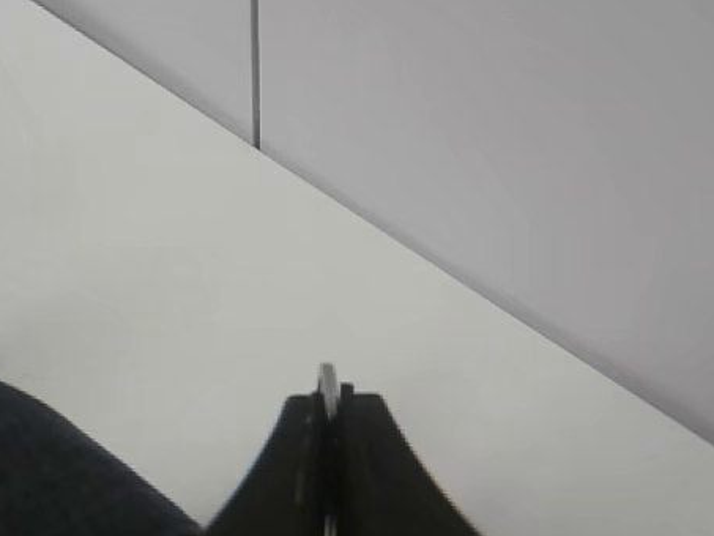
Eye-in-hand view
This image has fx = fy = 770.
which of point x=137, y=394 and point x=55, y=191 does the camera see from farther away Point x=55, y=191 is further.
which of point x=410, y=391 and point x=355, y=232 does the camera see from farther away Point x=355, y=232 is further.
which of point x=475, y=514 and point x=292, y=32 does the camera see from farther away Point x=292, y=32 is further.
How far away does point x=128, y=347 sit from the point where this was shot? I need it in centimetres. The depth is 36.8 centimeters.
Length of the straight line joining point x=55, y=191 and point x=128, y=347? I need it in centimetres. My estimate is 12.6 centimeters.
